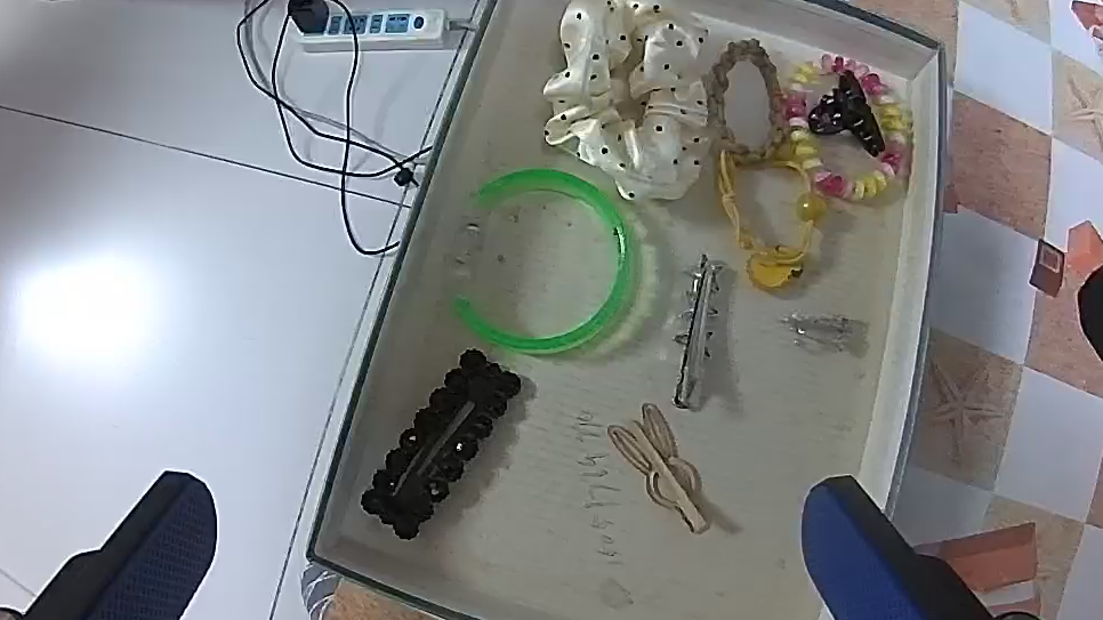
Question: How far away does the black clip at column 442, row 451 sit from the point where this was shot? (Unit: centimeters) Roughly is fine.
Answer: 27 cm

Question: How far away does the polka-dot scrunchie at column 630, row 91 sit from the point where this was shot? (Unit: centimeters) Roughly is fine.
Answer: 28 cm

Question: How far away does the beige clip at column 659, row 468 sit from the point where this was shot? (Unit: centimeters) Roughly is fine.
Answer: 27 cm

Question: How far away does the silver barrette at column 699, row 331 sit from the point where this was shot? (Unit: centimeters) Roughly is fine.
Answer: 27 cm

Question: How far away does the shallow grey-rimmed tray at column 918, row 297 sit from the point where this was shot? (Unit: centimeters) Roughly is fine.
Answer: 25 cm

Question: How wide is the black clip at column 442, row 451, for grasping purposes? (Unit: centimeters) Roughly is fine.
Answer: 3 cm

